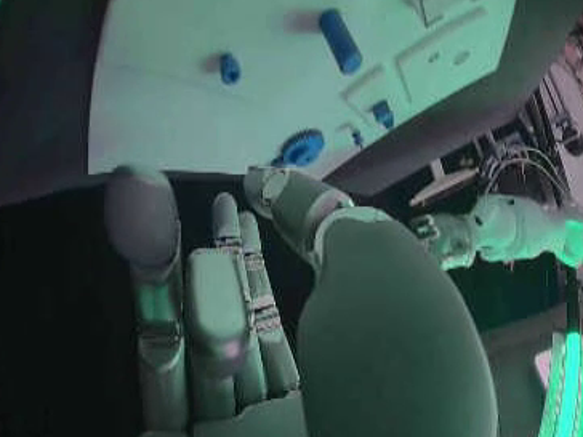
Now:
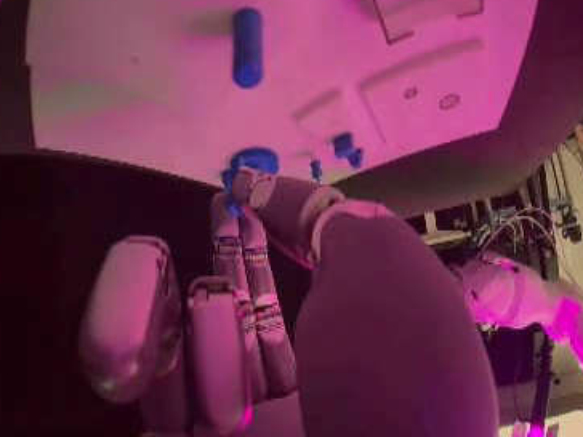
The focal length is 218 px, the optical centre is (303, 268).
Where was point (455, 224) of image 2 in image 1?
[462, 164]
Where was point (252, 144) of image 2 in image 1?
[303, 128]
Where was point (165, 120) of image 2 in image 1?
[234, 116]
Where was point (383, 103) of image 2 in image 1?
[413, 70]
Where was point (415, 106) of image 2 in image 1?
[436, 67]
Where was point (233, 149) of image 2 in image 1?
[286, 136]
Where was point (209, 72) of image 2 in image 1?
[283, 65]
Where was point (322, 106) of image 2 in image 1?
[367, 82]
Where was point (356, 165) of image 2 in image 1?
[389, 126]
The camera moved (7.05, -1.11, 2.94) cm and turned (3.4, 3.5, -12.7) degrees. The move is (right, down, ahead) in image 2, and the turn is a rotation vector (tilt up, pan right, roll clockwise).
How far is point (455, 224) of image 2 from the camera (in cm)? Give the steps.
In image 1: (462, 164)
Lens distortion: too large to triangulate
Depth ≈ 136.1 cm
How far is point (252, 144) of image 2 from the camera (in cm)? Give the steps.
In image 1: (303, 128)
Lens distortion: too large to triangulate
Depth ≈ 22.3 cm
